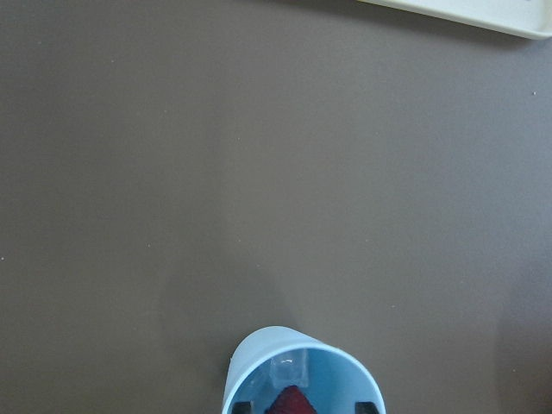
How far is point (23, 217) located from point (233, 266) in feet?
0.422

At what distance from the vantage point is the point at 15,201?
0.239m

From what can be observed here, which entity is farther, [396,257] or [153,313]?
[396,257]

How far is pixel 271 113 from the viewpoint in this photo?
0.271m

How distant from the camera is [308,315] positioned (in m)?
0.264

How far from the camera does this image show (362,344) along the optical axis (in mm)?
268

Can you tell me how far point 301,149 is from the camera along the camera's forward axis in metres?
0.273

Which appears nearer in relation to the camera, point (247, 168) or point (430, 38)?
point (247, 168)

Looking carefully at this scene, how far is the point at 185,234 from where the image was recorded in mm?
255

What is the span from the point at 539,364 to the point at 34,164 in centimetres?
36.9

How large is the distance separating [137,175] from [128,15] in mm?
106

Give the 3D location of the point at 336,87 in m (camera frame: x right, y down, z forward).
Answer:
(0.042, -0.085, 0.281)

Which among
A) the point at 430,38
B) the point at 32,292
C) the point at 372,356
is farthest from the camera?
the point at 430,38

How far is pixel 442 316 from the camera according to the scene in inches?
11.03

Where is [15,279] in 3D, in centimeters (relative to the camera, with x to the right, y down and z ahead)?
(-15.3, 4.1, 23.6)

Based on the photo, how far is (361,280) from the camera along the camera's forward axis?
0.272m

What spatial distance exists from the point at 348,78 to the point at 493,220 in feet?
0.485

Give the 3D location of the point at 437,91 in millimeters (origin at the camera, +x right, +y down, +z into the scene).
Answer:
(118, -86, 294)

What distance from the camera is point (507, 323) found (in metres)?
0.288

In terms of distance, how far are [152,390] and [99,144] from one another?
0.507ft

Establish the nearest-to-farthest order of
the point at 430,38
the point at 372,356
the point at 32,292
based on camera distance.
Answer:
the point at 32,292 → the point at 372,356 → the point at 430,38

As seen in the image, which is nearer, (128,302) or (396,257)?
(128,302)

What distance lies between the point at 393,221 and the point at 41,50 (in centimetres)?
25.4
